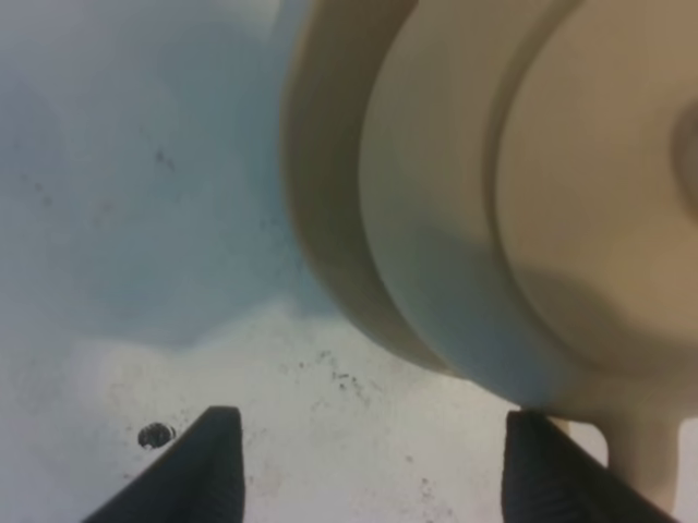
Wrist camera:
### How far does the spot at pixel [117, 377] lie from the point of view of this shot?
Its depth is about 16.2 cm.

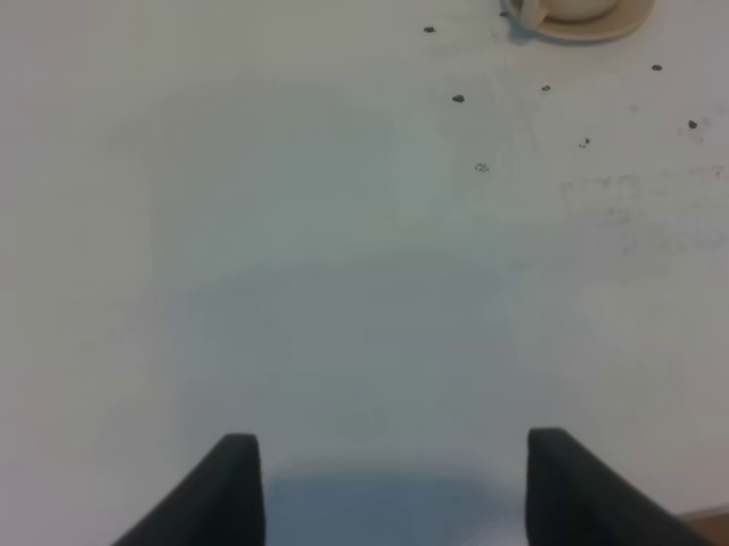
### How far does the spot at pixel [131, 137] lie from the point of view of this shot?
Its depth is about 45.3 cm.

